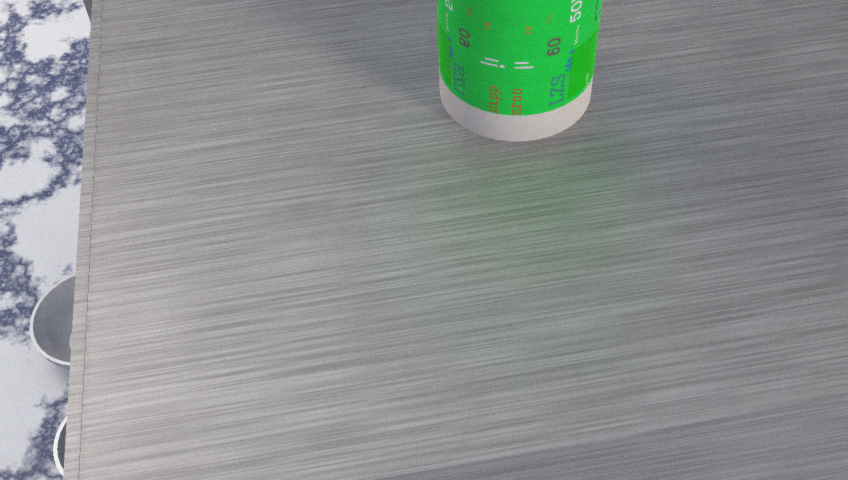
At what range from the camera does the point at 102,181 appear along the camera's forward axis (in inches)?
17.01

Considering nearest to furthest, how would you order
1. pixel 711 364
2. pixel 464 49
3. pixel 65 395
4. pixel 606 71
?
pixel 711 364 < pixel 464 49 < pixel 606 71 < pixel 65 395

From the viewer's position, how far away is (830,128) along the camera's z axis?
0.437 m

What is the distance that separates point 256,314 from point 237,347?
1.6cm

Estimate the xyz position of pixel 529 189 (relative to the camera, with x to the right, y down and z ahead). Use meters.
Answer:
(0.043, -0.021, 0.421)

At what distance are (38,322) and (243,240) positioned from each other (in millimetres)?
634

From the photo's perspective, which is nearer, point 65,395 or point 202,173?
point 202,173

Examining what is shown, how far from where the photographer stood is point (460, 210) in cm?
41.5

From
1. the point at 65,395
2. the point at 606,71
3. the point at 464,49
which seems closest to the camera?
the point at 464,49

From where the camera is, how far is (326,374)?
36.7 centimetres

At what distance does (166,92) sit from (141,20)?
5.7 cm

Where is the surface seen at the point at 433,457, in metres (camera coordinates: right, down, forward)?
(0.003, 0.072, 0.344)

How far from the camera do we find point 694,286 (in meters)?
0.386

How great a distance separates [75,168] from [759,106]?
0.872m

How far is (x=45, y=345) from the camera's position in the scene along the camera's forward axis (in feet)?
3.150

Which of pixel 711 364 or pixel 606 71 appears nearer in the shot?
pixel 711 364

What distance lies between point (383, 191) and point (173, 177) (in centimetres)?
8.9

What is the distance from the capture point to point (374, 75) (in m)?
0.469

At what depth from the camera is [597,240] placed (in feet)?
1.319

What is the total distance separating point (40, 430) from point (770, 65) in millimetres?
725

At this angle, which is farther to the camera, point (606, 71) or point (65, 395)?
point (65, 395)

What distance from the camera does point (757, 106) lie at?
17.61 inches

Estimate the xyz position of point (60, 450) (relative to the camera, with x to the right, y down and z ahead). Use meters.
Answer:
(-0.281, 0.163, 0.799)
